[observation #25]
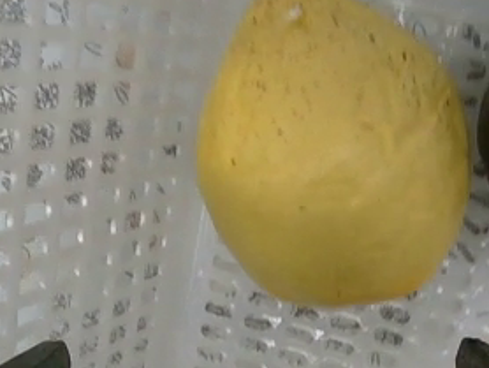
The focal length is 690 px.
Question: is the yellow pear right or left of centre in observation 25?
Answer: Right.

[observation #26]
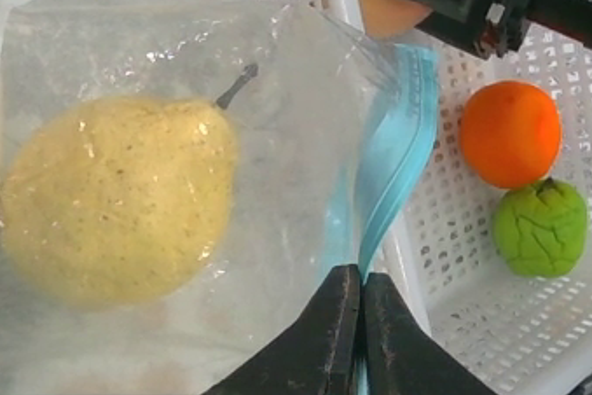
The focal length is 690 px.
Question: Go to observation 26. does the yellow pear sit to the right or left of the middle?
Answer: Left.

